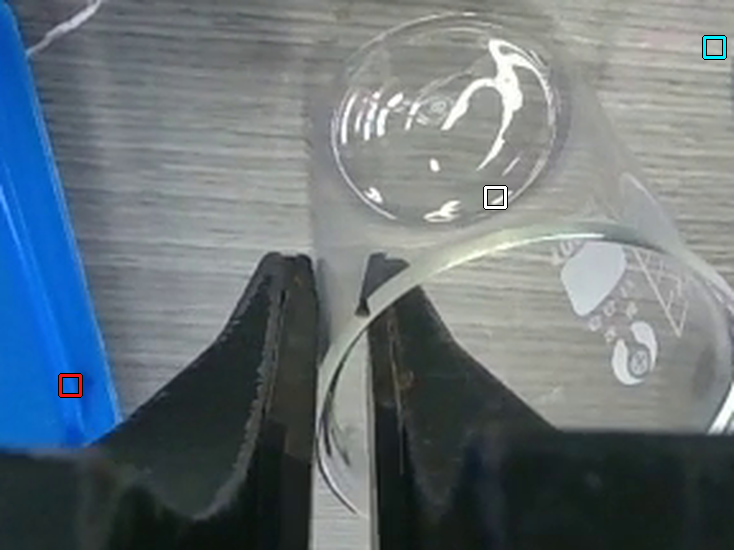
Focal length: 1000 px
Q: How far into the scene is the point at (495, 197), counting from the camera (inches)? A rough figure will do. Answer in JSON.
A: {"estimate_in": 7}
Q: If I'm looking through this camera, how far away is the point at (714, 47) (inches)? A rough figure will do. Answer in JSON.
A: {"estimate_in": 7}
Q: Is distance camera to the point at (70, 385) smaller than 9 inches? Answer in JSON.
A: {"estimate": true}
